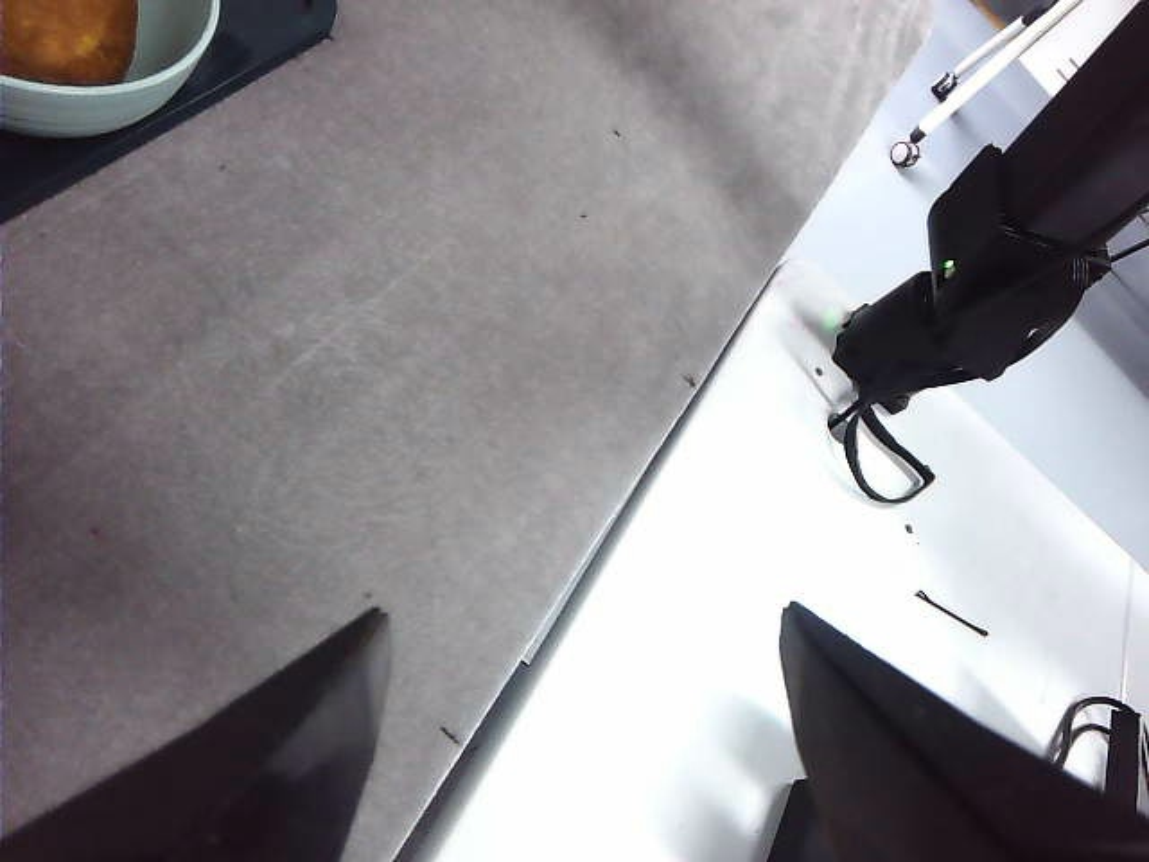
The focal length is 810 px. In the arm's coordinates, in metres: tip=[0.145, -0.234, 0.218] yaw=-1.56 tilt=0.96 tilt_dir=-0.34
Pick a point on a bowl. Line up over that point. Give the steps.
Bowl: at (110, 90)
Spot straight below the gripper: (333, 779)
Gap right in the picture ~ -0.122 m
Gap up in the picture ~ 0.213 m
Picture right, in the arm's axes = (cos(yaw), sin(yaw)) = (cos(-1.56), sin(-1.56)) = (0.011, -1.000)
Picture up, in the arm's axes = (-sin(yaw), cos(yaw)) = (1.000, 0.011)
Move = gap right * picture right + gap up * picture up = -0.122 * (0.011, -1.000) + 0.213 * (1.000, 0.011) = (0.212, 0.124) m
Target = tip + move = (0.145, -0.234) + (0.212, 0.124) = (0.357, -0.110) m
Length of the move = sqrt(0.212**2 + 0.124**2) = 0.246 m
Lined up already (within 0.02 m)? 0.246 >= 0.02, so no
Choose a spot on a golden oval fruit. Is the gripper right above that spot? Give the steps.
Golden oval fruit: at (63, 36)
Spot straight below the gripper: (333, 779)
Gap right in the picture ~ -0.143 m
Gap up in the picture ~ 0.238 m
Picture right, in the arm's axes = (cos(yaw), sin(yaw)) = (cos(-1.56), sin(-1.56)) = (0.011, -1.000)
Picture up, in the arm's axes = (-sin(yaw), cos(yaw)) = (1.000, 0.011)
Move = gap right * picture right + gap up * picture up = -0.143 * (0.011, -1.000) + 0.238 * (1.000, 0.011) = (0.236, 0.146) m
Target = tip + move = (0.145, -0.234) + (0.236, 0.146) = (0.381, -0.088) m
Length of the move = sqrt(0.236**2 + 0.146**2) = 0.278 m
Lined up (within 0.02 m)? 0.278 >= 0.02, so no
